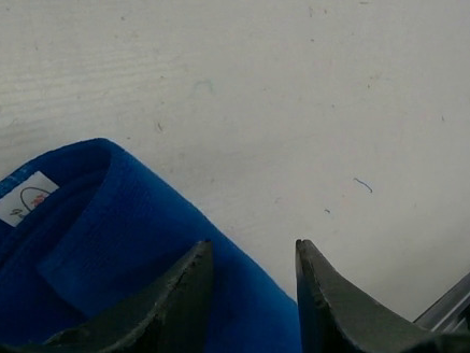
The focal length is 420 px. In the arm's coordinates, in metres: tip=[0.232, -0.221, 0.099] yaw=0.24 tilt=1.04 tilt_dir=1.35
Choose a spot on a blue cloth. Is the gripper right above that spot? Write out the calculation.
Blue cloth: at (114, 226)
Spot straight below the gripper: (154, 227)
Error right in the image ≈ -0.037 m
Error up in the image ≈ 0.006 m
Image right, in the arm's axes = (cos(yaw), sin(yaw)) = (cos(0.24), sin(0.24)) = (0.971, 0.238)
Image up, in the arm's axes = (-sin(yaw), cos(yaw)) = (-0.238, 0.971)
Move = error right * image right + error up * image up = -0.037 * (0.971, 0.238) + 0.006 * (-0.238, 0.971) = (-0.037, -0.003) m
Goal = tip + move = (0.232, -0.221) + (-0.037, -0.003) = (0.195, -0.224) m
Length of the move = sqrt((-0.037)^2 + (-0.003)^2) = 0.037 m
Lined up (within 0.02 m)? 0.037 >= 0.02, so no
